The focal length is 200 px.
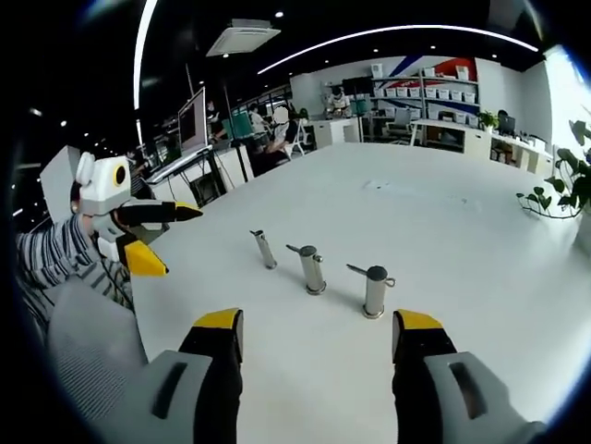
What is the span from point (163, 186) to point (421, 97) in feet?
17.585

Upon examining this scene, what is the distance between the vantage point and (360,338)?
177 millimetres

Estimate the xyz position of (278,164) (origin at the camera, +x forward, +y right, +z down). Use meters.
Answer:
(2.481, -0.385, -0.822)

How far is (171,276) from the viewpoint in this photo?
314 millimetres

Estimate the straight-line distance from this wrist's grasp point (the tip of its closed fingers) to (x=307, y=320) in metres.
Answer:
0.096

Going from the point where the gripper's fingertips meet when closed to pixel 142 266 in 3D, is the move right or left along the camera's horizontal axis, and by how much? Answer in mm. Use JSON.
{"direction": "left", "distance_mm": 145}

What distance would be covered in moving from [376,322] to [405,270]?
0.297ft

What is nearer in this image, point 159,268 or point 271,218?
point 159,268

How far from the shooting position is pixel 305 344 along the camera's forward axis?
0.600 ft

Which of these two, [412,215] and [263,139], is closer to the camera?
[412,215]

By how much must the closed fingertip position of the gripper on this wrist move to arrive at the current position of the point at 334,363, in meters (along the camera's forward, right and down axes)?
(0.032, 0.023, 0.074)

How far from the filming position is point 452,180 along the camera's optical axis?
1.468 ft

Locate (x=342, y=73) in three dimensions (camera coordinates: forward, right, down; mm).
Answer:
(4305, 995, -4393)

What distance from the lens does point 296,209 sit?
1.467 feet

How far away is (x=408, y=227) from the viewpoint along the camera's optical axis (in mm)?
318

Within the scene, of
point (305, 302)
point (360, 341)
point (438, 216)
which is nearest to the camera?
point (360, 341)

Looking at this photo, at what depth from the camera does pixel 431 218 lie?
32.3cm

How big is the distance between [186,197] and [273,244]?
6.358 feet

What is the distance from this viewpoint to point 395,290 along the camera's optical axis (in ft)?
0.714

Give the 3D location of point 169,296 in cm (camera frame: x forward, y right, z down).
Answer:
(26.6, -24.4, 12.4)

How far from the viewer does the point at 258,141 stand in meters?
2.381

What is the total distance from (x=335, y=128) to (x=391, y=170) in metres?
3.217

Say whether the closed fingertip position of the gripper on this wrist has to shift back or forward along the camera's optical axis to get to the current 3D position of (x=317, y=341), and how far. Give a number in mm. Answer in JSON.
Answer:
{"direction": "forward", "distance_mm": 58}

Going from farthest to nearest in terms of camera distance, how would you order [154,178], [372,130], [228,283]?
[372,130] → [154,178] → [228,283]

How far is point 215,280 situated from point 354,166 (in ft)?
1.882

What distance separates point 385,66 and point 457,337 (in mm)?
6075

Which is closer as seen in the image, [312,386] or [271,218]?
[312,386]
